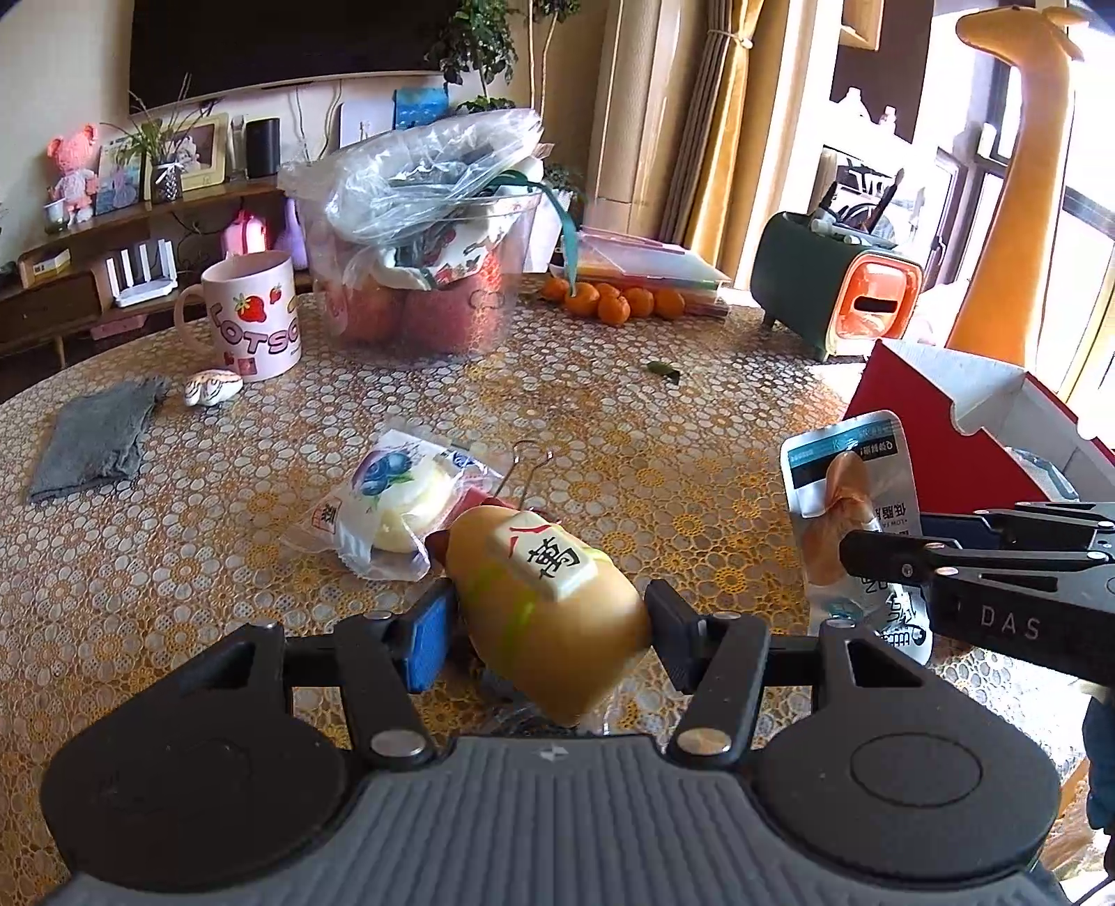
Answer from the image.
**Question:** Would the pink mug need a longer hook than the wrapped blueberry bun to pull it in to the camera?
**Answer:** Yes.

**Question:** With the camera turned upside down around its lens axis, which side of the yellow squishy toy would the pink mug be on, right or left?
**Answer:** Right.

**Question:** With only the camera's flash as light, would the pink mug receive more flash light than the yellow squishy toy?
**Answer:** No.

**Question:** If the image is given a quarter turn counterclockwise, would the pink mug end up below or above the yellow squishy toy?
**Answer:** Below.

